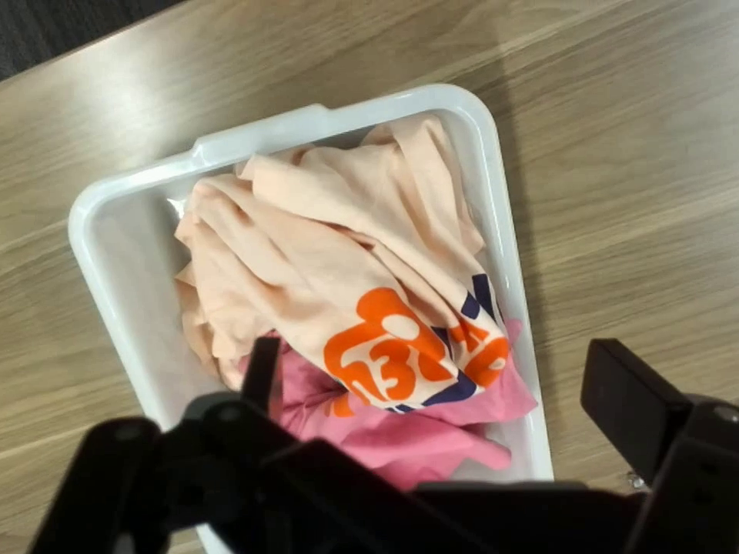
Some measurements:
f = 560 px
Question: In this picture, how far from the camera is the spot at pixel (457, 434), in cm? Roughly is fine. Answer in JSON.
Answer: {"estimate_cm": 44}

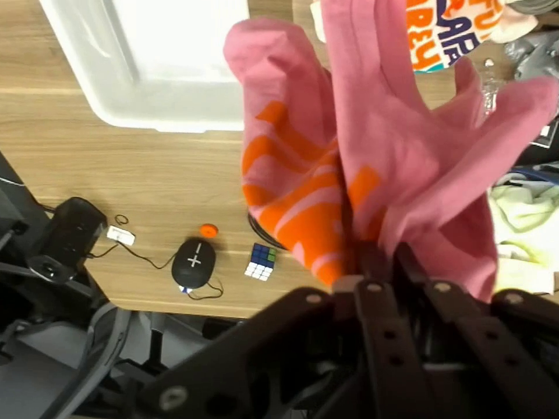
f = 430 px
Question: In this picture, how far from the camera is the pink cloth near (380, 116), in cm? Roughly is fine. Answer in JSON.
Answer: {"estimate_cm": 18}

